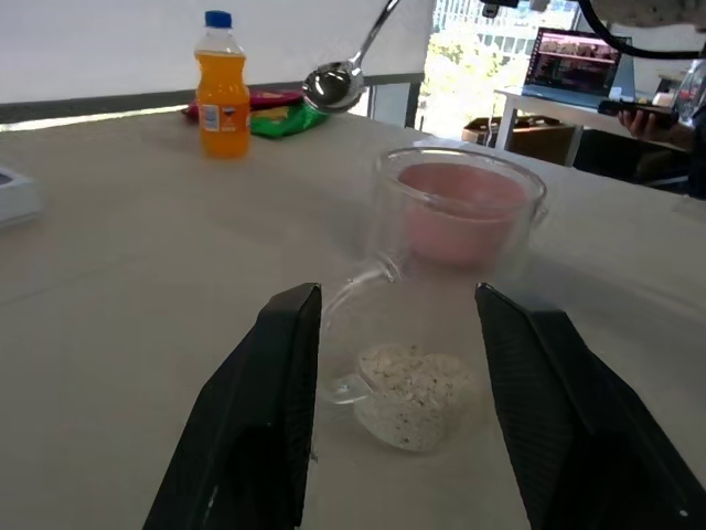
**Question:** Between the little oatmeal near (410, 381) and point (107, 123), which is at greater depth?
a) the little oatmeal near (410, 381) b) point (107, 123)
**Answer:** b

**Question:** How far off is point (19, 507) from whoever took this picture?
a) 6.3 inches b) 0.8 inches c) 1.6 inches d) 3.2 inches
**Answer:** a

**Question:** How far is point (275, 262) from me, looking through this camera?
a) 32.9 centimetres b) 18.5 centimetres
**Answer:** a

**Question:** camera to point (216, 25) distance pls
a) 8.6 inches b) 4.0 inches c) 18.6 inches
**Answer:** c

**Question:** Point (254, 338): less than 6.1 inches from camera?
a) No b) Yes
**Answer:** b

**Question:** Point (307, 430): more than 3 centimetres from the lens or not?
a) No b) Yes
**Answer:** b

